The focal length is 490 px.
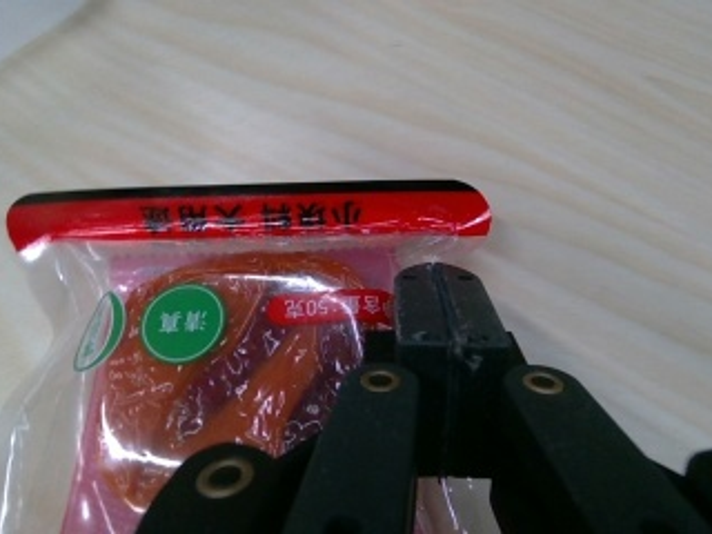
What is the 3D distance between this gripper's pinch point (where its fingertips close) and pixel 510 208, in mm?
48

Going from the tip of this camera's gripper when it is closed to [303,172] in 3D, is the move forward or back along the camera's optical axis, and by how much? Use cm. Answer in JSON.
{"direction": "forward", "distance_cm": 3.5}

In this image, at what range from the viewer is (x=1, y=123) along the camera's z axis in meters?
0.157

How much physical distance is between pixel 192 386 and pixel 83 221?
4.0 centimetres

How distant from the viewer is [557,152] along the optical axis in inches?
5.85

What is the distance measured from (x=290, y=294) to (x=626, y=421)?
8.7 cm

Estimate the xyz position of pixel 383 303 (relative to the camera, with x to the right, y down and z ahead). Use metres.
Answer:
(0.006, 0.007, 0.096)

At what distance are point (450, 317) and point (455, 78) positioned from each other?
110 millimetres

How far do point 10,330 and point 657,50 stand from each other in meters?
0.222

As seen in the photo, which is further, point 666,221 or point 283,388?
point 666,221

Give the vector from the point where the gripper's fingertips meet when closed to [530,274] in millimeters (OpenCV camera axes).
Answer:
(33, -4, 20)

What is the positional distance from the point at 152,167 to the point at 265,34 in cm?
6.5

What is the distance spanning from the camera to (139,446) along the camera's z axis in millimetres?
87

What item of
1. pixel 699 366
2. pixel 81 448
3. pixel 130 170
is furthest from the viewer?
pixel 130 170

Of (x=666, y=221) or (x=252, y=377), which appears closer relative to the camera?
(x=252, y=377)

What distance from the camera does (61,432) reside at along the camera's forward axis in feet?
0.303

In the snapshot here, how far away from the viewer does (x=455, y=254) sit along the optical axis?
0.410 ft

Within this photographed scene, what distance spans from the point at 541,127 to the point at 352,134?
6.1 centimetres

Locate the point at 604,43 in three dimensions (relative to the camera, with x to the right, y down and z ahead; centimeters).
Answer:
(9.0, -8.1, 16.9)

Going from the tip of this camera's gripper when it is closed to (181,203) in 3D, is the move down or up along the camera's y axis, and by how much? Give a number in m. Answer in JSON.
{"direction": "up", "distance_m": 0.019}

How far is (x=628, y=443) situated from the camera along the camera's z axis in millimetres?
55

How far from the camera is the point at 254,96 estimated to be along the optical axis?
16.0 cm

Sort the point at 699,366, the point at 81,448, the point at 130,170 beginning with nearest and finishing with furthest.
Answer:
the point at 81,448
the point at 699,366
the point at 130,170

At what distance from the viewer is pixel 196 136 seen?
154mm

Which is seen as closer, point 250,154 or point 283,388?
point 283,388

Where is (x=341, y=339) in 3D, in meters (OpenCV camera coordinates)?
(-0.003, 0.014, 0.094)

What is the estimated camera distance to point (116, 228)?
0.099m
